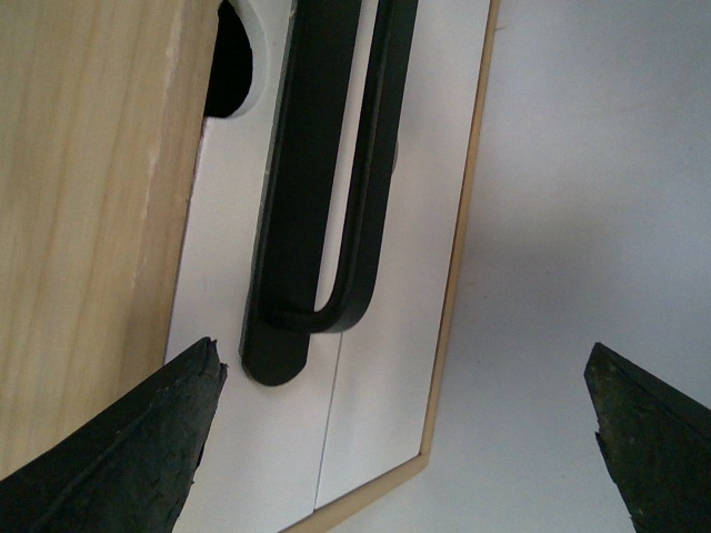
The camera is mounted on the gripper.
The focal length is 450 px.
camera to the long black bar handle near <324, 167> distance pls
15.3 cm.
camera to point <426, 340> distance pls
26.1 cm.
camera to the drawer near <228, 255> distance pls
13.3 cm.
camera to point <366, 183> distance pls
13.0 cm.
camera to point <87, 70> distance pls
14.0 cm.
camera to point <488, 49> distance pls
28.7 cm.
